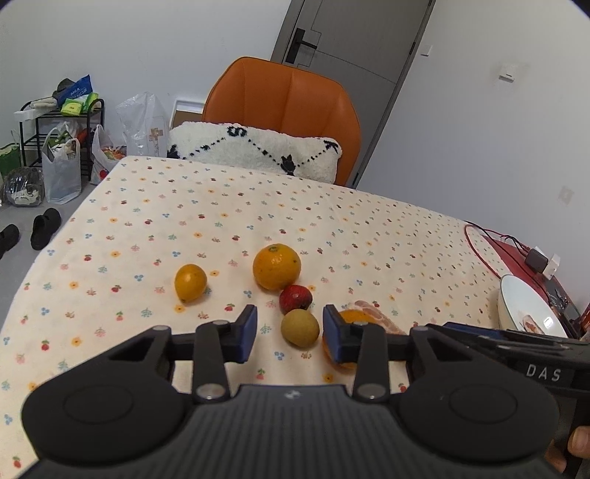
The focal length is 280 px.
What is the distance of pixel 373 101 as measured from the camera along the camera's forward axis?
5.354 ft

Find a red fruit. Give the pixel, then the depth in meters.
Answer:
(295,299), 0.202 meters

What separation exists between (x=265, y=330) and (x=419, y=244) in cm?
28.9

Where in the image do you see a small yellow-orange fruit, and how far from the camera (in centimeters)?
(190,283), 18.5 centimeters

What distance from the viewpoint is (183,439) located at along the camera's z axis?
4.1 centimetres

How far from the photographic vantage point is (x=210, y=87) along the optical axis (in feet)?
4.639

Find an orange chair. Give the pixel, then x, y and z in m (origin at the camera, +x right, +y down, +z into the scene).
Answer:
[284, 96], at (-0.022, -0.454, 0.742)

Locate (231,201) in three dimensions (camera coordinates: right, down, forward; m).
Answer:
(-0.071, -0.052, 0.314)

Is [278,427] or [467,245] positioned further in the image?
[467,245]

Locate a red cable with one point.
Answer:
[472, 247]

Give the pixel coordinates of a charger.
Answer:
[538, 260]

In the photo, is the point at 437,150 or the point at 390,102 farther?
the point at 390,102

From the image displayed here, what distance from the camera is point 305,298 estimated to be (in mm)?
205

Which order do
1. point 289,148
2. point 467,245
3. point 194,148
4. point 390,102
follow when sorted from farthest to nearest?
point 390,102, point 289,148, point 194,148, point 467,245

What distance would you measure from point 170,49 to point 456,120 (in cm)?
165.3

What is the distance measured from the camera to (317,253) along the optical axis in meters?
0.285

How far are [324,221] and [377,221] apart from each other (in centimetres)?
10.2

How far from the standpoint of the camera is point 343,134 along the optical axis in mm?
776

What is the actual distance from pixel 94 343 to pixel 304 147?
2.315 ft

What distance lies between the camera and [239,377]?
0.519 feet

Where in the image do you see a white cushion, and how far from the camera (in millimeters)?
(254, 147), 645 millimeters

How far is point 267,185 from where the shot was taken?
37.2cm

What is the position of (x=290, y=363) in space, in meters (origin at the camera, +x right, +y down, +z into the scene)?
(-0.001, 0.081, 0.177)
